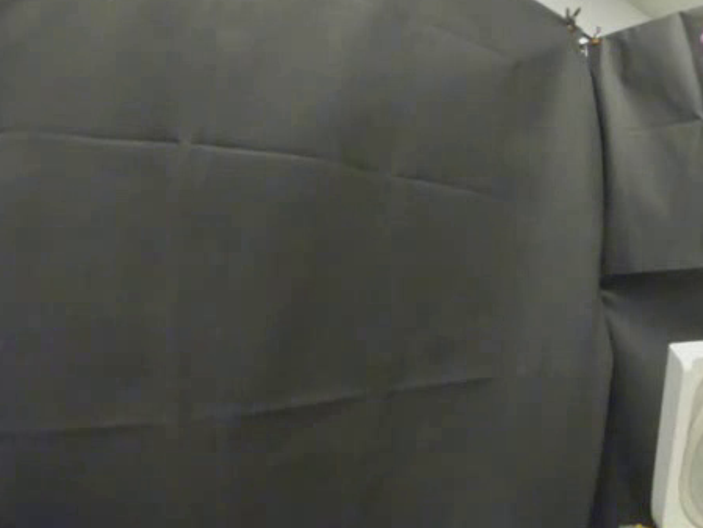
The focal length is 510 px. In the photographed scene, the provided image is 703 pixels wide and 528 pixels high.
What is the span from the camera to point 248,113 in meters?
0.771

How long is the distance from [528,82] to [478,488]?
3.635 feet

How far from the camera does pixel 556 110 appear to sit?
1.196 meters

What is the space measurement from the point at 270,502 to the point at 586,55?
1.598m

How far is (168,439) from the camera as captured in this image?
63.7 cm

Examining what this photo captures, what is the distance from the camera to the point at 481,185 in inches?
39.77

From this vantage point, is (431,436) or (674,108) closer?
(431,436)

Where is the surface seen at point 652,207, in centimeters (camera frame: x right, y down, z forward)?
(72.4, -17.8, 106.2)

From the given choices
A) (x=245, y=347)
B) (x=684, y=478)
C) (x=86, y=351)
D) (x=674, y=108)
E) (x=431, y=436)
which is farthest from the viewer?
(x=674, y=108)

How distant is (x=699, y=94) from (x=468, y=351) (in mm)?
944

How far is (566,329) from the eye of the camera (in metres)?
1.052

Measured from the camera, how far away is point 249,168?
0.761m

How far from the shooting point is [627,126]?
1.184 m

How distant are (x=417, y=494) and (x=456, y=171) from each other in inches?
28.16

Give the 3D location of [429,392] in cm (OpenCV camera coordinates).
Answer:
(13.6, 26.3, 86.7)

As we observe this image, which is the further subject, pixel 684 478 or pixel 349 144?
pixel 349 144

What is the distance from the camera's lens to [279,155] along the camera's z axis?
79.1 centimetres

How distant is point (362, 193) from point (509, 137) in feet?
1.475

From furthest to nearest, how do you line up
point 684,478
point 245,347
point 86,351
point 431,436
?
1. point 431,436
2. point 245,347
3. point 86,351
4. point 684,478

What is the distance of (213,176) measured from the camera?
0.730 metres

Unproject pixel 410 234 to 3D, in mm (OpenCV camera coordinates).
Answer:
(106, -61, 900)

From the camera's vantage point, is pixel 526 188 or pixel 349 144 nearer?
pixel 349 144

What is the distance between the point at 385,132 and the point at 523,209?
1.260 ft
